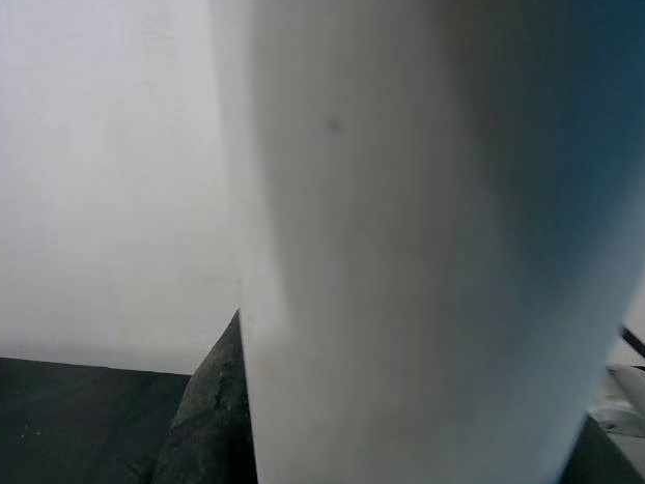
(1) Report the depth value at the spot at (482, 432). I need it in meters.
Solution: 0.064
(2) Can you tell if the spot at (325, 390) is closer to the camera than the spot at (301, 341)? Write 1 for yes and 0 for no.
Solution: 1
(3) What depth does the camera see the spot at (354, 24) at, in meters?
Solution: 0.127
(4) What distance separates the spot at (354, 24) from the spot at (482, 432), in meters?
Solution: 0.116
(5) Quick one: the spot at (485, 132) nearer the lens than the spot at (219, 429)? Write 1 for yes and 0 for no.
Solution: 0
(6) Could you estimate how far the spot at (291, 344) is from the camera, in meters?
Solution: 0.100
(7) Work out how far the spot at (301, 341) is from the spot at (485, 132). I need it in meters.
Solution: 0.068
